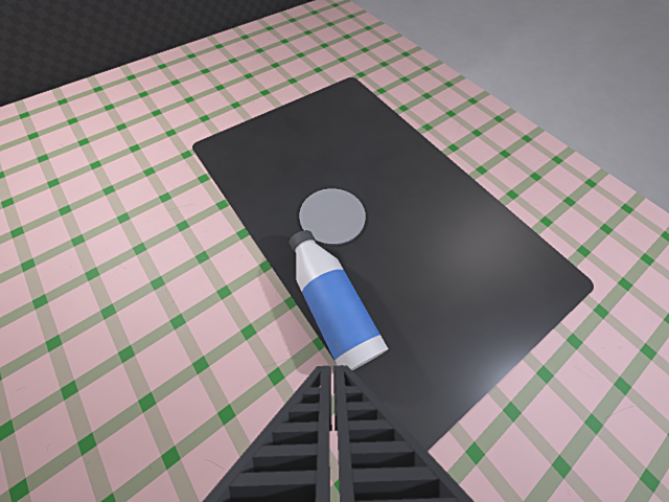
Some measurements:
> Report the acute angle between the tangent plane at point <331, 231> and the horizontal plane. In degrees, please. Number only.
0
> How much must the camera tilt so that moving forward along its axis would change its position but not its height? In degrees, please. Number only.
63
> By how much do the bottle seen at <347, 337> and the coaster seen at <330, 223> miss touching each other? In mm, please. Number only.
15
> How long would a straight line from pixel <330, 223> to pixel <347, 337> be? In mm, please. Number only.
166
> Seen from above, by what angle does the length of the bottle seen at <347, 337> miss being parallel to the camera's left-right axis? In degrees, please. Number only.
63
